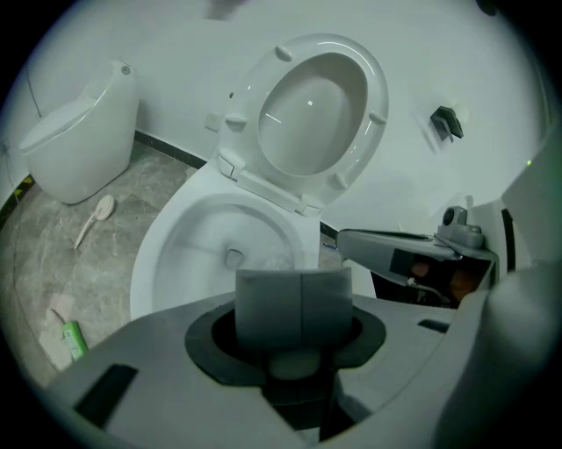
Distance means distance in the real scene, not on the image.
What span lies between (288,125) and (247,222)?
31.3 centimetres

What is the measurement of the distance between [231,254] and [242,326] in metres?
0.468

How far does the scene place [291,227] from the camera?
0.354 meters

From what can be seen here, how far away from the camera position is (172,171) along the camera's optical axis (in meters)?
0.680

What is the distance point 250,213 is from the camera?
0.415 m

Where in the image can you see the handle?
(294, 363)

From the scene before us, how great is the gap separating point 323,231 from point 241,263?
0.721 metres

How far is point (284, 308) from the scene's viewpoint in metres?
0.062

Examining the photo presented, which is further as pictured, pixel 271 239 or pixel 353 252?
pixel 271 239

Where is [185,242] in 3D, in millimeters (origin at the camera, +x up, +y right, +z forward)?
(-48, -235, 281)

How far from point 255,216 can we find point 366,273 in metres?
0.774

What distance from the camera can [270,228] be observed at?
430mm

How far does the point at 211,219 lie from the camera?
0.370 m

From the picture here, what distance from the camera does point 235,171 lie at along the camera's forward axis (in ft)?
1.012

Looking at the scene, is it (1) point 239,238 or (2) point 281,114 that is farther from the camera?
(1) point 239,238

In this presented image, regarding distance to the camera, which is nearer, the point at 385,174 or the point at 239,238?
the point at 239,238

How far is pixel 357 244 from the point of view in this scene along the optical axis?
0.110 meters

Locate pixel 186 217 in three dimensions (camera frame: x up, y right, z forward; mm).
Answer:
(12, -192, 234)
